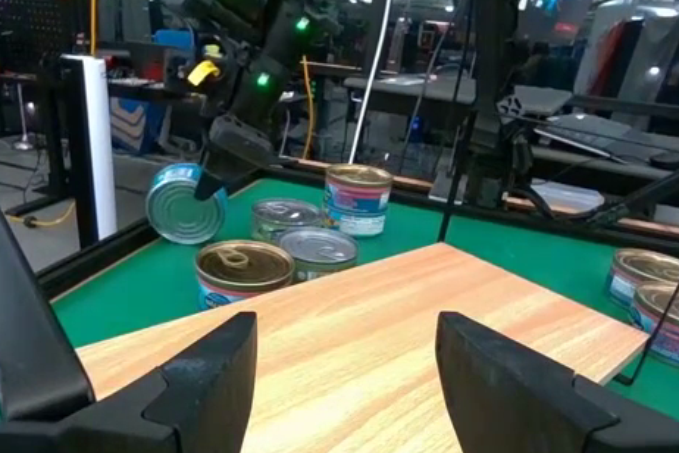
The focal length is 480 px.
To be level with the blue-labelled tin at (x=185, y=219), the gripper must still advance 39.8 centimeters.
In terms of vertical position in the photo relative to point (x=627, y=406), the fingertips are further up.
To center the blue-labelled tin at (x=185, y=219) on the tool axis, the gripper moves 13.1 centimeters left and 8.3 centimeters down.
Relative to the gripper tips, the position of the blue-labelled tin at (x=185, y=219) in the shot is higher.
